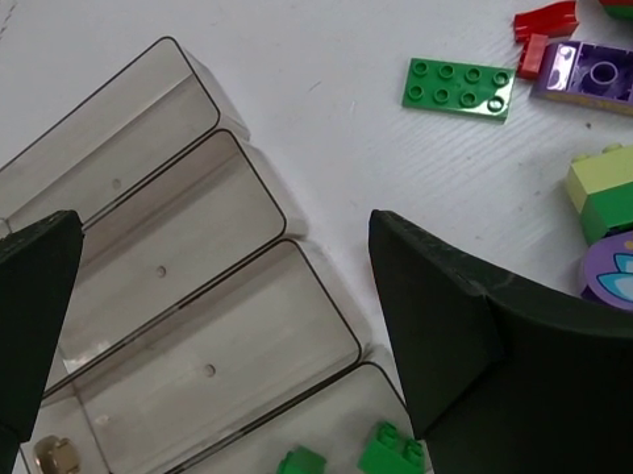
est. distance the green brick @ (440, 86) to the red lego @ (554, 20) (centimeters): 7.4
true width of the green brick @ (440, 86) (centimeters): 3.2
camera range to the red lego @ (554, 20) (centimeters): 30.6
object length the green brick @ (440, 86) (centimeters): 6.2
